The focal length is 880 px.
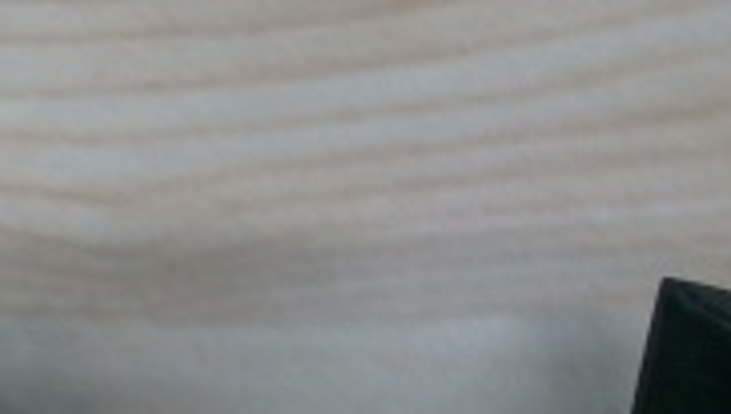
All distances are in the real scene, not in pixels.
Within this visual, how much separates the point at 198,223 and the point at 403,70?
0.140 feet

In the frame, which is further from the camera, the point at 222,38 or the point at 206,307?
the point at 222,38

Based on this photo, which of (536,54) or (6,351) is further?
(536,54)

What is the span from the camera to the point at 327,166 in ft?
0.426

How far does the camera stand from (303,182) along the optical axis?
0.418ft

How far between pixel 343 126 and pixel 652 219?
46 mm

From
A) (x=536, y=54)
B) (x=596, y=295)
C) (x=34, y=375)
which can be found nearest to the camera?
(x=34, y=375)

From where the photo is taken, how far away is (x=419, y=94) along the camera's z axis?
0.460 feet

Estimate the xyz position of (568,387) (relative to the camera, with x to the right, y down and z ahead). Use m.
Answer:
(0.025, 0.024, 0.117)

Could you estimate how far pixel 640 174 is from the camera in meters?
0.139

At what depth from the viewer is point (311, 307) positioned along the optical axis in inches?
4.60

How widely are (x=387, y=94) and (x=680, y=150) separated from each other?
4.4 cm

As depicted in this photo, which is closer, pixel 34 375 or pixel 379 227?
pixel 34 375

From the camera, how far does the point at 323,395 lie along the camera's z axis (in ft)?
0.362

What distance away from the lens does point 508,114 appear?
0.461ft

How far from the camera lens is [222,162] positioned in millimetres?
127

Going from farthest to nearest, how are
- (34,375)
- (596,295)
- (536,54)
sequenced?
(536,54) > (596,295) > (34,375)

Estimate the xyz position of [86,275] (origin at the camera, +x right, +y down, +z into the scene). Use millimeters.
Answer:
(-38, 9, 113)

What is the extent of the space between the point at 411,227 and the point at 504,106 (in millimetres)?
27

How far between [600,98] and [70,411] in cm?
9.3

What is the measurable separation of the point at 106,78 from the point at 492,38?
0.062m

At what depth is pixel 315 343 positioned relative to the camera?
4.49 inches

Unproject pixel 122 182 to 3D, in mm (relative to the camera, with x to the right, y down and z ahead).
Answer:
(-35, -4, 122)
